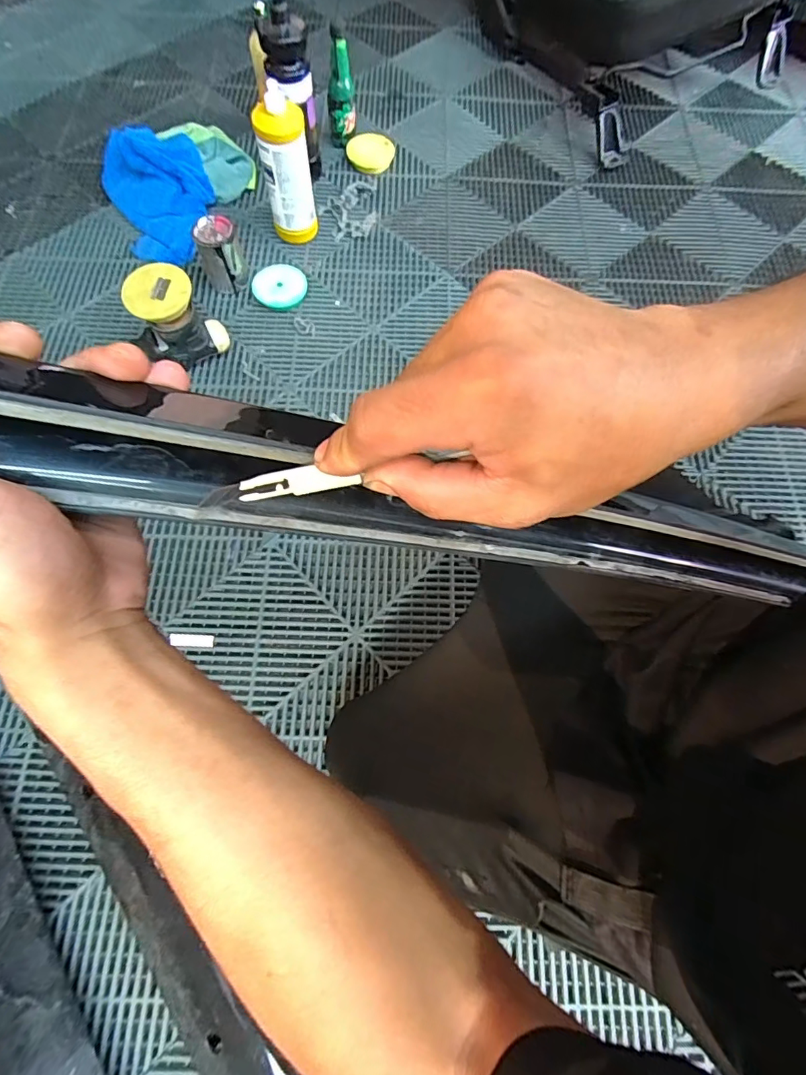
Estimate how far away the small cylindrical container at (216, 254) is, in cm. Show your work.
Edges: (209, 214), (232, 294)
Physical size ≈ 15.0 cm
Size in pixels = √((232 - 209)² + (294 - 214)²) = 83 px
Focal length ≈ 480 px
Distance = focal length · physical size / size in pixels = 480 · 15.0 / 83 = 86.7 cm
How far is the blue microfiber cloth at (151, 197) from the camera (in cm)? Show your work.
Edges: (147, 127), (147, 262)
Physical size ≈ 26.0 cm
Size in pixels = 262 - 127 = 135 px
Distance = focal length · physical size / size in pixels = 480 · 26.0 / 135 = 92.4 cm
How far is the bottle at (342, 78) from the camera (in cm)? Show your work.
Edges: (336, 24), (344, 147)
Physical size ≈ 24.9 cm
Size in pixels = √((344 - 336)² + (147 - 24)²) = 123 px
Distance = focal length · physical size / size in pixels = 480 · 24.9 / 123 = 97.2 cm
